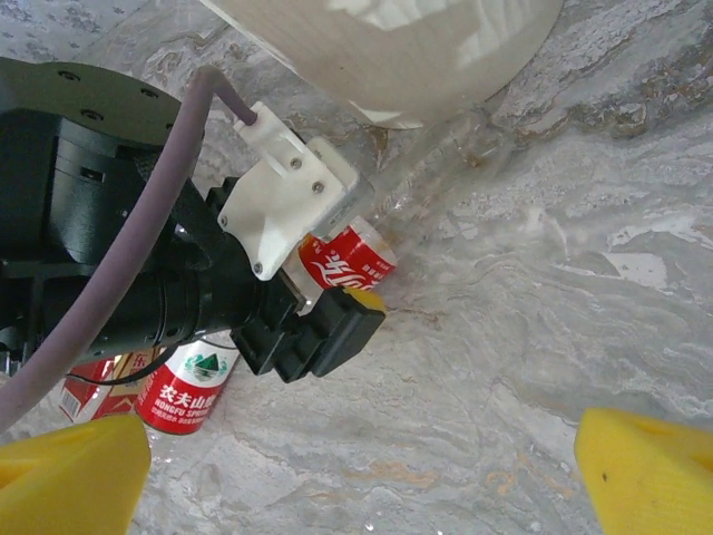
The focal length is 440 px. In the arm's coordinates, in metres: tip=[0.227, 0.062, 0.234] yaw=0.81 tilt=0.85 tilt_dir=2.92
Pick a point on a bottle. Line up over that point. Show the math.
Bottle: at (459, 153)
Spot straight below the gripper: (534, 397)
Offset right in the picture ≈ -0.034 m
Offset up in the picture ≈ 0.180 m
Picture right, in the arm's axes = (cos(yaw), sin(yaw)) = (cos(0.81), sin(0.81)) = (0.689, 0.724)
Picture up, in the arm's axes = (-sin(yaw), cos(yaw)) = (-0.724, 0.689)
Move = offset right × picture right + offset up × picture up = -0.034 × (0.689, 0.724) + 0.180 × (-0.724, 0.689) = (-0.154, 0.099) m
Target = tip + move = (0.227, 0.062) + (-0.154, 0.099) = (0.073, 0.161) m
Distance to move = √((-0.154)² + 0.099²) = 0.183 m
Lined up to begin with (within 0.02 m)? 0.183 ≥ 0.02, so no
